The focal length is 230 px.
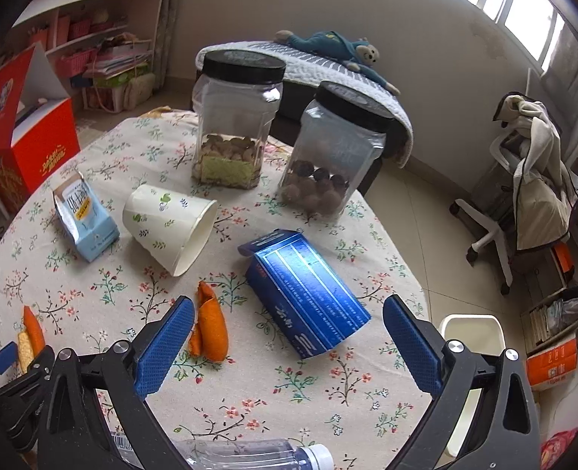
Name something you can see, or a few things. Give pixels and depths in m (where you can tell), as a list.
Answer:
- light blue carton (85, 218)
- plastic bottle (252, 461)
- white trash bin (471, 338): 0.314 m
- office chair (488, 225): 0.879 m
- paper cup (169, 225): 0.183 m
- blue box (305, 289): 0.192 m

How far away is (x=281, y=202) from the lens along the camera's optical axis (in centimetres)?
30.4

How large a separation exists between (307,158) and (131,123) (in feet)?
1.147

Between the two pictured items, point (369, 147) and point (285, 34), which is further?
point (285, 34)

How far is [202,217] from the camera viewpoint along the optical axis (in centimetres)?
19.4

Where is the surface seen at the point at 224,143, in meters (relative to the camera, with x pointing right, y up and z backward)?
(-0.074, 0.104, -0.244)

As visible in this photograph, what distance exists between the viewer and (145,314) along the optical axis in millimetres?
173

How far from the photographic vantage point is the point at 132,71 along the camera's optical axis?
0.682m

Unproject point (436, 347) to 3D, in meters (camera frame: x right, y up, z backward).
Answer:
(0.054, -0.041, -0.065)

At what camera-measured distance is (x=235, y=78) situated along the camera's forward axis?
0.180 m

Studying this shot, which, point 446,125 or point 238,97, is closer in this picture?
point 238,97

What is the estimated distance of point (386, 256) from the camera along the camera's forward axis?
12.47 inches

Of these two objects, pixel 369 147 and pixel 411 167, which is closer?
pixel 369 147

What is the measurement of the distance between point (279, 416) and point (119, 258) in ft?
0.702

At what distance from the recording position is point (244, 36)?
776 mm

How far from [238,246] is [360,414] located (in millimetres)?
210

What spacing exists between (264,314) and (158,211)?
0.136 metres

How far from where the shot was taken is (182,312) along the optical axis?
9.6 cm
